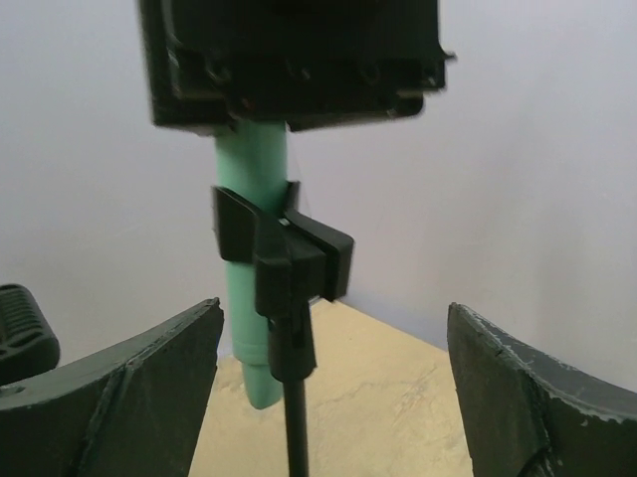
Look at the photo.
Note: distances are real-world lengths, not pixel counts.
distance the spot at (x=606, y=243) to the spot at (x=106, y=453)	435 millimeters
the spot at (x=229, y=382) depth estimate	631 millimeters
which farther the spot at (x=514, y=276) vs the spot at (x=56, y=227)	the spot at (x=56, y=227)
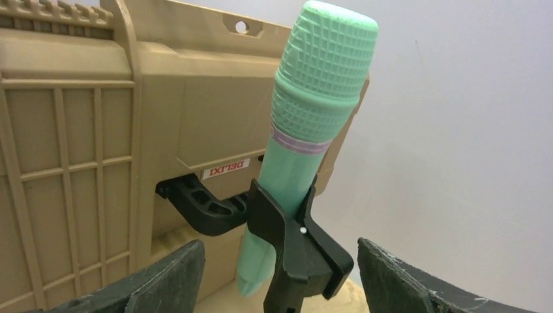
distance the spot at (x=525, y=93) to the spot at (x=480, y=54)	75 millimeters
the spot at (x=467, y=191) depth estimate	439 millimeters
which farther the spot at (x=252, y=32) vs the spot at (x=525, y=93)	the spot at (x=525, y=93)
